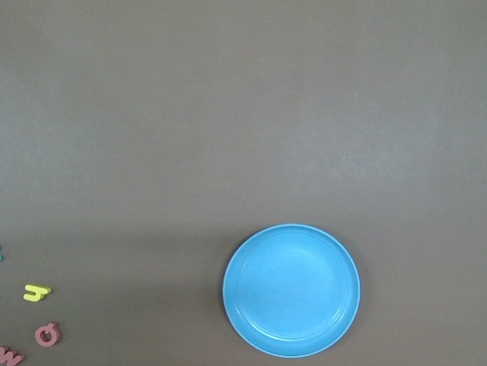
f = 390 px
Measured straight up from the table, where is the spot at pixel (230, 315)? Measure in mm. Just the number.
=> 24
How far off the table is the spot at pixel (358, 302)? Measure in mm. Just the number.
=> 25
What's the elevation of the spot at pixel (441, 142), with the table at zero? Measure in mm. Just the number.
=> 0
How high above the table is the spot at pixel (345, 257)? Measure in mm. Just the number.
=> 17
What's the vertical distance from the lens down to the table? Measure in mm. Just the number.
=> 567
